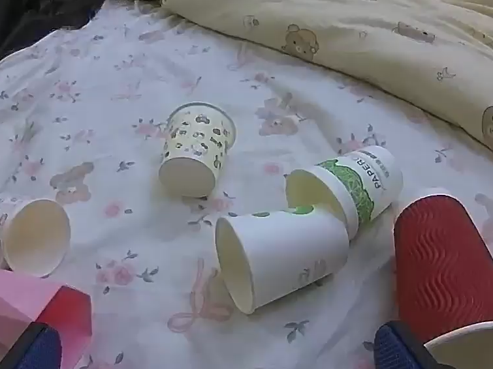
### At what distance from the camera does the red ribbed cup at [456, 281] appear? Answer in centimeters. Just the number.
20.6

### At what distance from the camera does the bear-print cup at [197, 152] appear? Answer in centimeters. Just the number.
35.0

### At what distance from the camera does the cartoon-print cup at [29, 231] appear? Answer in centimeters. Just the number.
31.5

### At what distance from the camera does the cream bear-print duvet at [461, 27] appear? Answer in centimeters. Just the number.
44.3

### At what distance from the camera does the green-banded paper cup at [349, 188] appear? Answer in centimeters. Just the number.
28.7

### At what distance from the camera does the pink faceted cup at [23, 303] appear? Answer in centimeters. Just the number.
24.8

